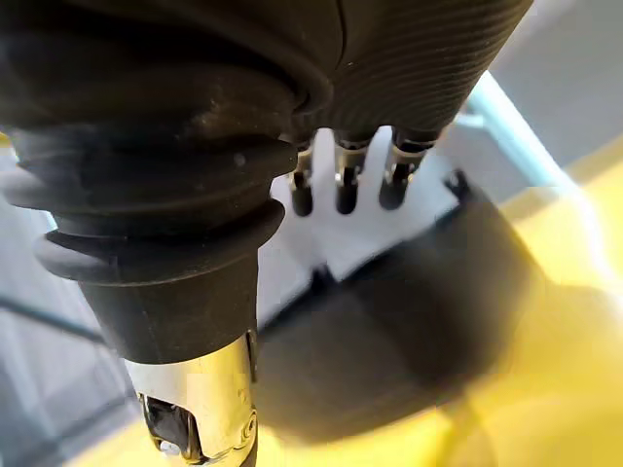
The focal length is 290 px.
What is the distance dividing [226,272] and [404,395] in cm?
16.6

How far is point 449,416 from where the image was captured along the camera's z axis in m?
0.174

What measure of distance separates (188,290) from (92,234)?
2.2 cm

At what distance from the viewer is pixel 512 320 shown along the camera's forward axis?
0.192 meters

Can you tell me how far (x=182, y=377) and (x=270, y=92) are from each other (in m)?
0.070

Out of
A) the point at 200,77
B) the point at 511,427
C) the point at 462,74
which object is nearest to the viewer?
the point at 200,77

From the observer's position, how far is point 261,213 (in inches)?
2.81

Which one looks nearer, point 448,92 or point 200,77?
point 200,77

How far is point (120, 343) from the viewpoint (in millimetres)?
71

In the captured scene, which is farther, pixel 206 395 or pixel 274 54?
pixel 206 395

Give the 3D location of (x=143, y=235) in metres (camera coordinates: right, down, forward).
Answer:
(-0.033, -0.002, 0.060)

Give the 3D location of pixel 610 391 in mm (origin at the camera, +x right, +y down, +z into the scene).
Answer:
(166, 79, 154)

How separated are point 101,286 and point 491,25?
0.103 metres

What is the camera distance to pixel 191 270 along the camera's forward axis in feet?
0.202

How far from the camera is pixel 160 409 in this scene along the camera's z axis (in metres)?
0.078

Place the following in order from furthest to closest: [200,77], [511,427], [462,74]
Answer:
[511,427] → [462,74] → [200,77]

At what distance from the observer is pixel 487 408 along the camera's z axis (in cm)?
17.1

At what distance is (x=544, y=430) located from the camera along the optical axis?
0.506 feet

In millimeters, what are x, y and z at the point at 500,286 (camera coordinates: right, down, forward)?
(134, 28, 200)

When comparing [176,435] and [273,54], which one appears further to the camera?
[176,435]

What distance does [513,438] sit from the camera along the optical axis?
6.19 inches

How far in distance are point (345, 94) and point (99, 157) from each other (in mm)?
60
